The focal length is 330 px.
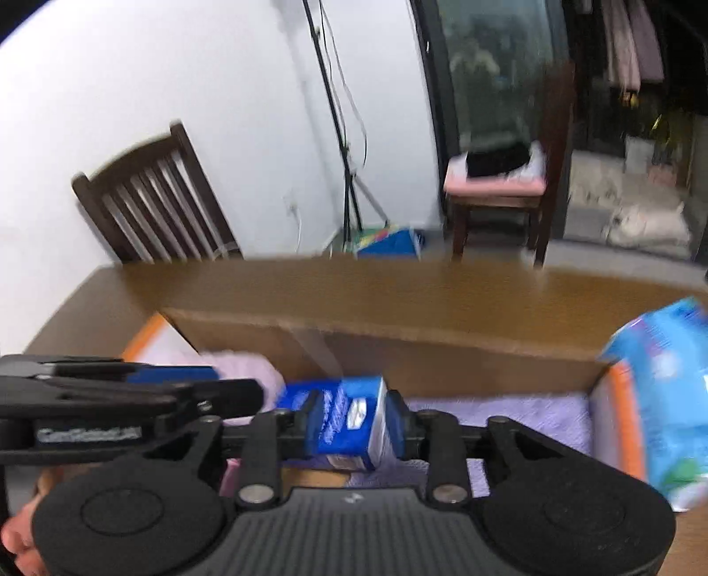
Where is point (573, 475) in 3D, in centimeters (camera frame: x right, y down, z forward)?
(4.6, 3.3, 5.2)

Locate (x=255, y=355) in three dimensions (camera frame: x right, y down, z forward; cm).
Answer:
(-7.1, 2.5, 23.1)

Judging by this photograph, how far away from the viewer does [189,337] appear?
25.2 centimetres

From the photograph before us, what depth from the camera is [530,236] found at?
141.8cm

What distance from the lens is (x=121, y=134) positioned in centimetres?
59.9

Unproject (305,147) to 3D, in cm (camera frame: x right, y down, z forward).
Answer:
(-23.5, -83.7, 142.9)

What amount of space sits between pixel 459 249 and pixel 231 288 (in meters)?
1.126

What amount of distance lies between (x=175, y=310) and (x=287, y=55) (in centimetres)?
145.2

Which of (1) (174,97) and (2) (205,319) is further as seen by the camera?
(1) (174,97)

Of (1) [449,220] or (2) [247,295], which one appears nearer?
(2) [247,295]

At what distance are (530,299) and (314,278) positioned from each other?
0.221 metres

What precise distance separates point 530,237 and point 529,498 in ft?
5.503

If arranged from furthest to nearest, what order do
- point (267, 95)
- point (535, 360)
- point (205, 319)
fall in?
1. point (267, 95)
2. point (205, 319)
3. point (535, 360)

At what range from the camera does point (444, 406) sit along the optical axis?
184mm

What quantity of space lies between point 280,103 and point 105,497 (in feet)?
5.058

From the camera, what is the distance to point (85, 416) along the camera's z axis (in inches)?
2.79

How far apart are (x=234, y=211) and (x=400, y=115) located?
866mm

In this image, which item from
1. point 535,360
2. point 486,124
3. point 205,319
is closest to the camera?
point 535,360

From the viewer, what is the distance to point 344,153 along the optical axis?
1342mm

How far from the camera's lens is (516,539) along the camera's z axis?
0.040 meters

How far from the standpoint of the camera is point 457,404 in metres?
0.181

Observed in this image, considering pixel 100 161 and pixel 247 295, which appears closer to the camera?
pixel 247 295

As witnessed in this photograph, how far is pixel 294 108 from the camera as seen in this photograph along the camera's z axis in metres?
1.291
